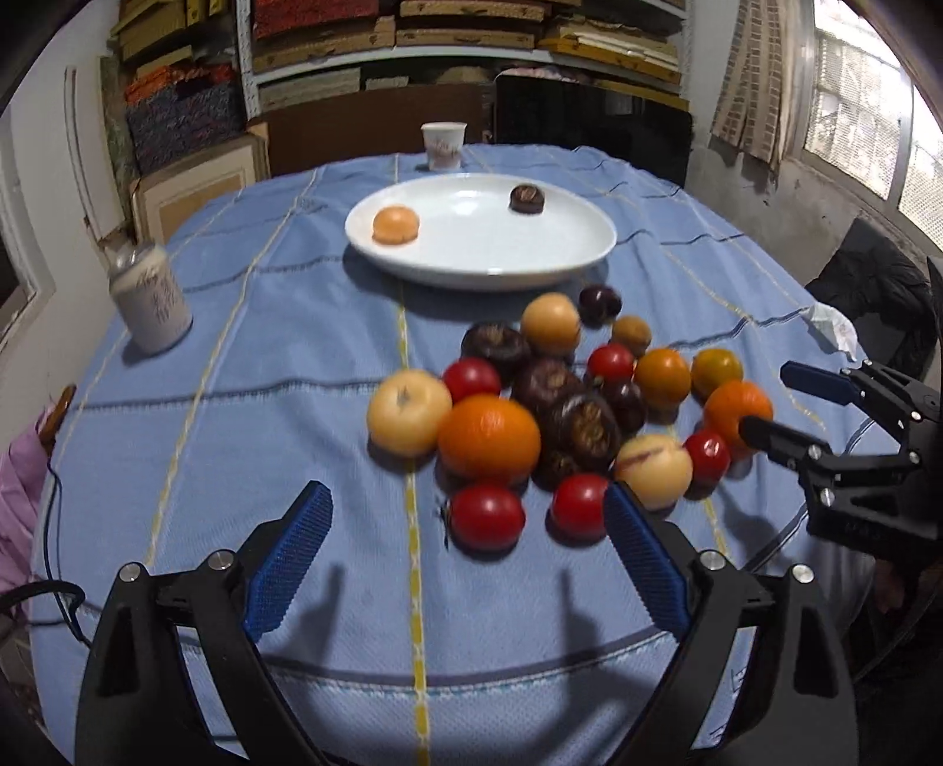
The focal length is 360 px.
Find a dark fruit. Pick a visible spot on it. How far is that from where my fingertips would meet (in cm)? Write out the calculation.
Where the fingertips would meet: at (465, 483), depth: about 13.1 cm
Dark fruit: at (499, 344), depth: about 21.1 cm
Forward = object depth - fingertip depth = 21.1 - 13.1 = 8.0 cm
Right of the fingertips: about 2.0 cm
Down from the fingertips: about -6.1 cm
Straight-line distance = sqrt(forward^2 + right^2 + down^2) = sqrt(8.0^2 + 2.0^2 + (-6.1)^2) = 10.3 cm
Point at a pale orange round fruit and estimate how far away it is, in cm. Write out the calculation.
Position in the image: (489, 440)
Opposite edges: (439, 431), (539, 445)
Span in the image = sqrt((539 - 439)^2 + (445 - 431)^2) = 101 px
True span: about 4.4 cm
Distance from the camera = focal length * true span / span in the image = 360 * 4.4 / 101 = 15.7 cm
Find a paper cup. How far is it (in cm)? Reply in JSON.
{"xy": [443, 139], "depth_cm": 47.6}
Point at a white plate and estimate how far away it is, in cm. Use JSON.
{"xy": [472, 243], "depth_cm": 32.7}
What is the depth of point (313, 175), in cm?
55.6
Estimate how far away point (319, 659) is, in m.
0.11
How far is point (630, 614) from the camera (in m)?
0.13
